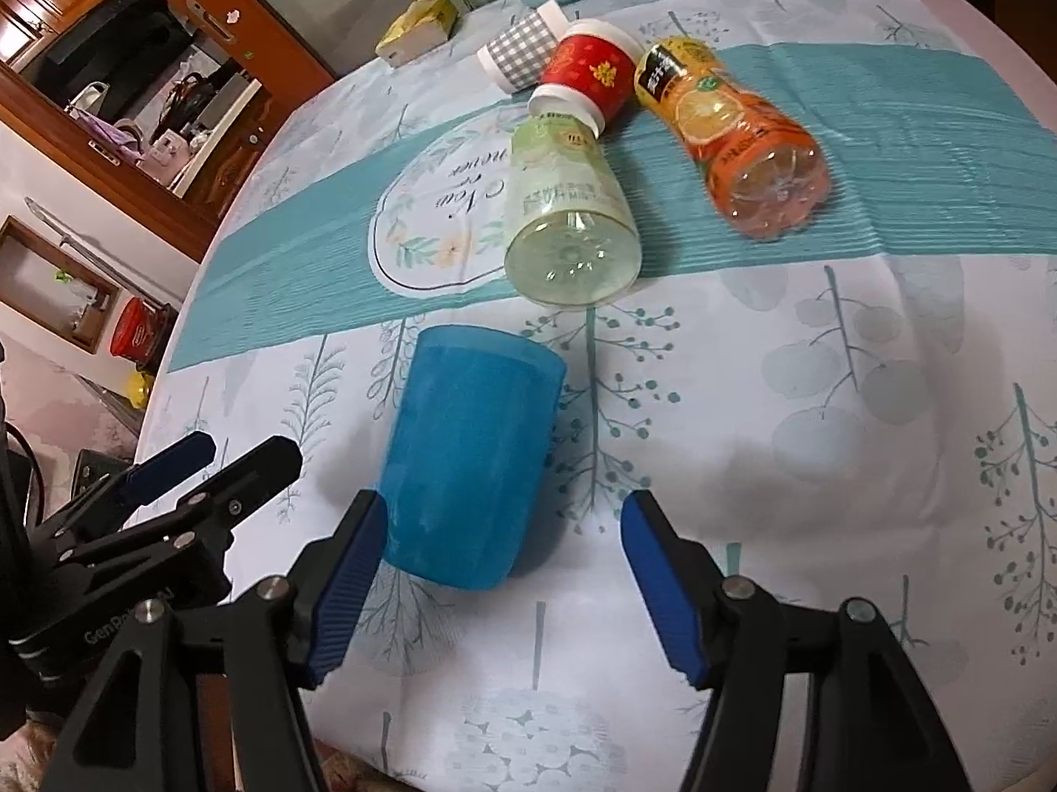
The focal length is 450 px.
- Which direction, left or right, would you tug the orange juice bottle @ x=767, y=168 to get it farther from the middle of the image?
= right
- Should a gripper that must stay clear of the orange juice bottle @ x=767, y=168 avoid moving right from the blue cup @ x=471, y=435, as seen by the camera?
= yes
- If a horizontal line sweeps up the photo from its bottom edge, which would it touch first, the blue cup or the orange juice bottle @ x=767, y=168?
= the blue cup
